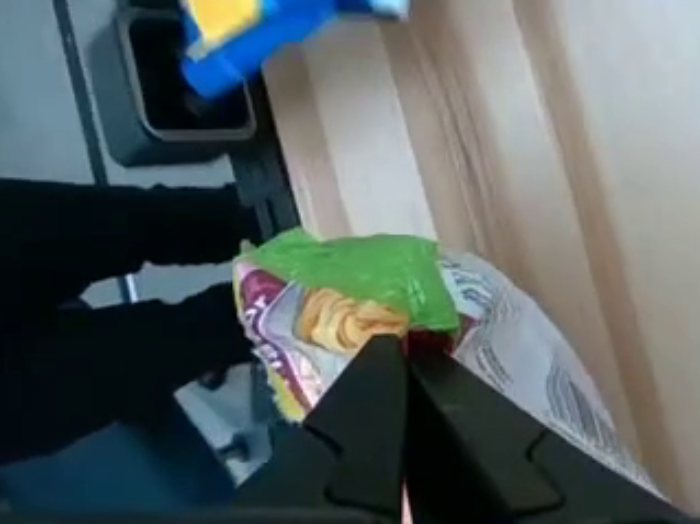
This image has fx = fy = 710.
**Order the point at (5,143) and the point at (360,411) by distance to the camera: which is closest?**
the point at (360,411)

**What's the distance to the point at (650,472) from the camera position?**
roughly 18.3 centimeters

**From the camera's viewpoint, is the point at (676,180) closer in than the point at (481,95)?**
yep

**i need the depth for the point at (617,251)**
roughly 18.1 centimeters

